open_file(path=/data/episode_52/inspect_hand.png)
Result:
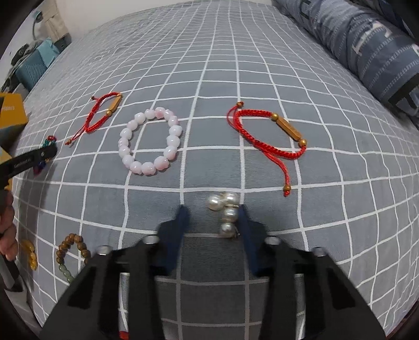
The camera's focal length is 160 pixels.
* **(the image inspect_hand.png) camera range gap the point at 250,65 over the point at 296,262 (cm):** 15.4
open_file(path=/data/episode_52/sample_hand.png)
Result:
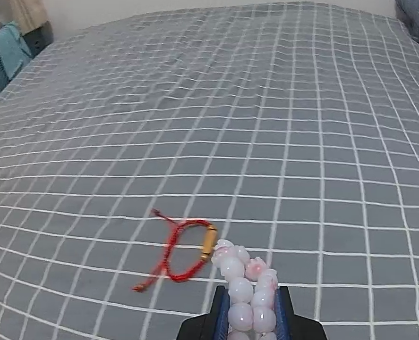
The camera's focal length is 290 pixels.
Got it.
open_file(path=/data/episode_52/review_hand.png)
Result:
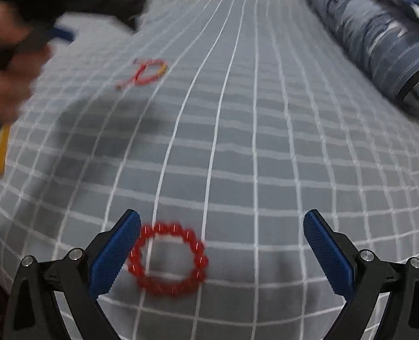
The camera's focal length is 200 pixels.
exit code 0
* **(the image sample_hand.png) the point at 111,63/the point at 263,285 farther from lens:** point at 111,63
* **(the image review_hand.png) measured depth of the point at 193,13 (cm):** 54.6
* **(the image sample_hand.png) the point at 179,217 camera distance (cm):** 32.2
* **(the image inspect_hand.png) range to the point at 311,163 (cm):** 12.9
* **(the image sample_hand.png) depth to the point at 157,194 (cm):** 36.0
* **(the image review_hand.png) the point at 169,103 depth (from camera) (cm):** 26.7
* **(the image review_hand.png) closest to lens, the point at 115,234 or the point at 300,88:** point at 115,234
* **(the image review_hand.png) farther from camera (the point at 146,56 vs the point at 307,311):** point at 146,56
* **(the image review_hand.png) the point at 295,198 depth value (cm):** 20.3
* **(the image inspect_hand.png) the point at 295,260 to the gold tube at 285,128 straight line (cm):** 11.9
